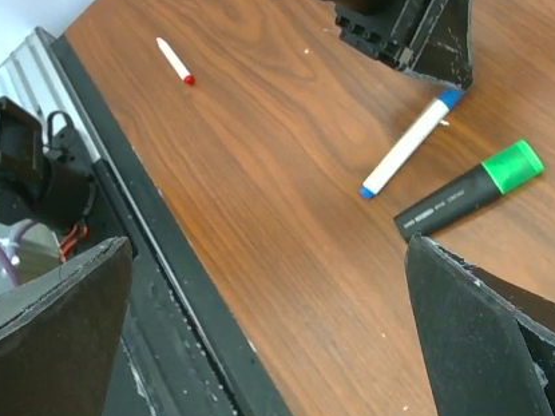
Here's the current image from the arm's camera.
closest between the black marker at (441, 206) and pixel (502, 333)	pixel (502, 333)
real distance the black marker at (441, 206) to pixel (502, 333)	297 millimetres
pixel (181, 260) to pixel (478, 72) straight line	295 millimetres
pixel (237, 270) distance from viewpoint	445 millimetres
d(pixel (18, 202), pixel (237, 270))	196 millimetres
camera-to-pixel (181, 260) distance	475 millimetres
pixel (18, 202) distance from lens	444 millimetres
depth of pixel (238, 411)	407 millimetres
